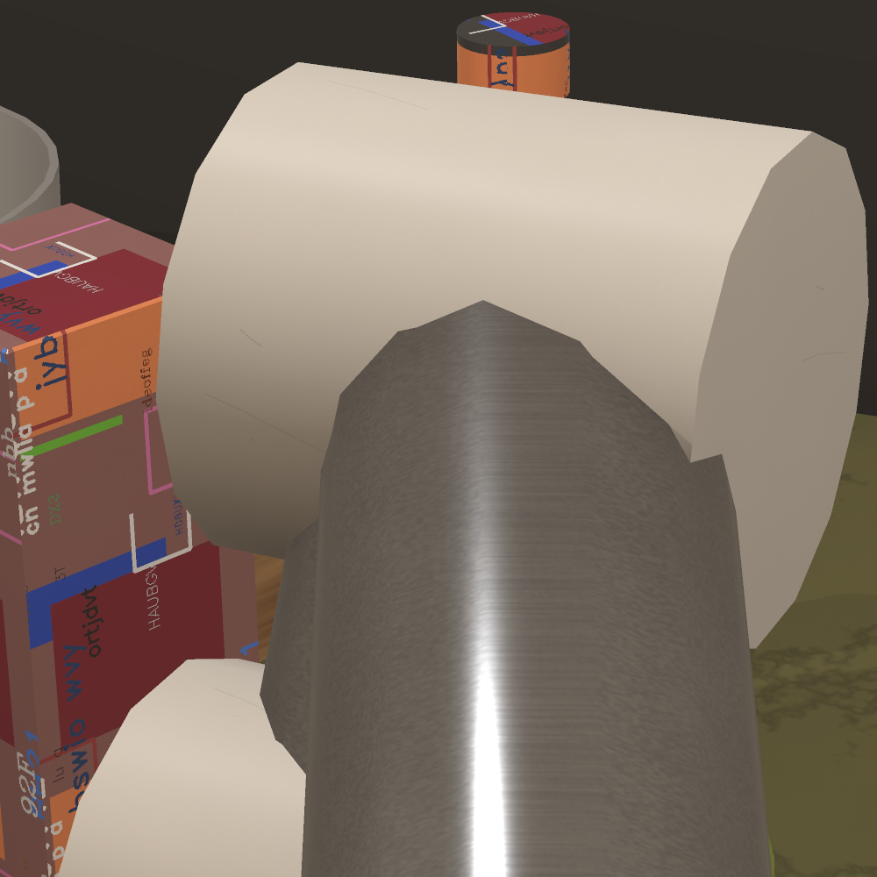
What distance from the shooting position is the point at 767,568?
0.515 meters

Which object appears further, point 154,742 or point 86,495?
point 86,495

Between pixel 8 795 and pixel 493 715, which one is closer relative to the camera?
pixel 493 715

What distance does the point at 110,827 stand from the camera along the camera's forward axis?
0.505 metres

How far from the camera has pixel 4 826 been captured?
32.54 inches

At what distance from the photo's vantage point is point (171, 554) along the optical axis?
0.813 meters

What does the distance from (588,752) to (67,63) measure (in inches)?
34.77

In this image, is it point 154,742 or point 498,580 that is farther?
point 154,742

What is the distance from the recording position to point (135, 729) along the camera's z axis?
51.6 cm

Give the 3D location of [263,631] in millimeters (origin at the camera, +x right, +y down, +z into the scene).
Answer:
(-55, 61, 1015)

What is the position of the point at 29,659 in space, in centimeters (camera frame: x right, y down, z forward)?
(-10.1, 5.4, 79.2)

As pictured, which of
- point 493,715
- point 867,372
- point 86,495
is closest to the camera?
point 493,715

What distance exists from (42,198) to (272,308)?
1.947 ft

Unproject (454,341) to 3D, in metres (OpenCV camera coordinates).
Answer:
(0.002, -0.014, 0.480)

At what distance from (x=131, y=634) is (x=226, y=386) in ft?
1.041

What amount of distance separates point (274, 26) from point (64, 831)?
47.6 cm

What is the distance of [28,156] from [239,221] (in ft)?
2.150

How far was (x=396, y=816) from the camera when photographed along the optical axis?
0.412 meters

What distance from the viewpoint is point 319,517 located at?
0.493 m

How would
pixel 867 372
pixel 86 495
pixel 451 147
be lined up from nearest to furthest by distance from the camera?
pixel 451 147, pixel 86 495, pixel 867 372

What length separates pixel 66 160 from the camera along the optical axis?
1279 mm

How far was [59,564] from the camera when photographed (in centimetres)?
78.8

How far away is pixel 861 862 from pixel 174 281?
45.5 cm
